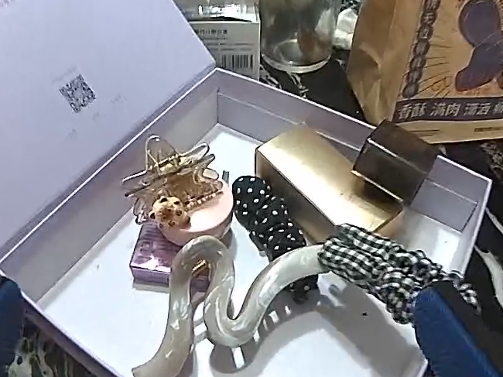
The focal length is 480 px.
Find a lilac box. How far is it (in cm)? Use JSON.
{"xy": [12, 43], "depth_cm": 27.0}
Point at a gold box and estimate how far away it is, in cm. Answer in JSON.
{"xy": [304, 169], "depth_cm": 30.9}
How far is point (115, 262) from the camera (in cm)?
30.4
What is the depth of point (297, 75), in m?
0.451
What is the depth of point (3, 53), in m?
0.265
